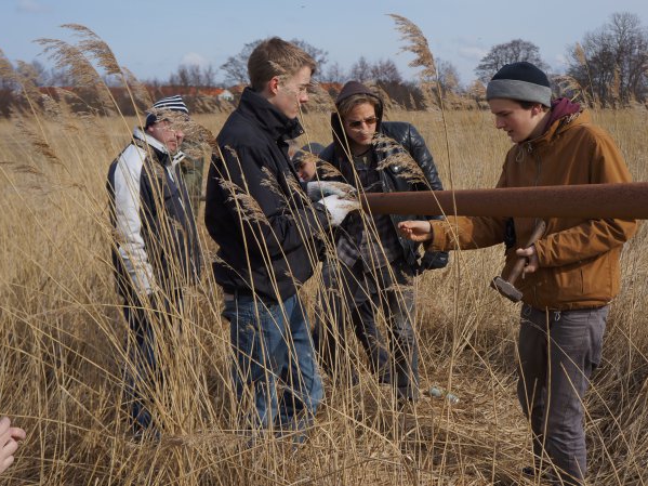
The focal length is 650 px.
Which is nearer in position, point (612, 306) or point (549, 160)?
point (549, 160)

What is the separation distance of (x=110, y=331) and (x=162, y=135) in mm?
1385

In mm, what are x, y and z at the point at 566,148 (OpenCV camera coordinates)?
(830, -322, 2193)

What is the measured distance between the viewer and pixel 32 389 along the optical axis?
10.2 feet

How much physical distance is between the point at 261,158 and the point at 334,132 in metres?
0.91

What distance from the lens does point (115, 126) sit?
12.6 meters

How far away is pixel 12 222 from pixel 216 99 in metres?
5.04

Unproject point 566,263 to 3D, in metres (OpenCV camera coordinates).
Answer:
(0.81, 0.07, 2.13)

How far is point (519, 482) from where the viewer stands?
2126 millimetres

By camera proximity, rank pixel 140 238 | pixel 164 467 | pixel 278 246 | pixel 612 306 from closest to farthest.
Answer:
pixel 164 467
pixel 278 246
pixel 140 238
pixel 612 306

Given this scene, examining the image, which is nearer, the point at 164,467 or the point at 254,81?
the point at 164,467

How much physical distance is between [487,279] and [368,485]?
8.24 feet

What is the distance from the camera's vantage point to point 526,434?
9.49 feet

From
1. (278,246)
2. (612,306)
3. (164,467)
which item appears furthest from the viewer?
(612,306)

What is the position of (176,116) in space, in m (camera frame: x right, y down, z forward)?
(-0.46, -0.40, 2.08)

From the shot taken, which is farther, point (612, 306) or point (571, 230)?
point (612, 306)

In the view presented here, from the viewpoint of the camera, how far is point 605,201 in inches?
52.1

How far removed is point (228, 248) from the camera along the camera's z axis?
100 inches

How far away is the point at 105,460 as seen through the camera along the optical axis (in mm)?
2469

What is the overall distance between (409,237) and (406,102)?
7785mm

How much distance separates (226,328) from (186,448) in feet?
5.04

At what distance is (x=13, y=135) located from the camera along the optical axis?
7.59m

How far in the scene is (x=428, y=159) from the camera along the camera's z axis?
3.35 meters
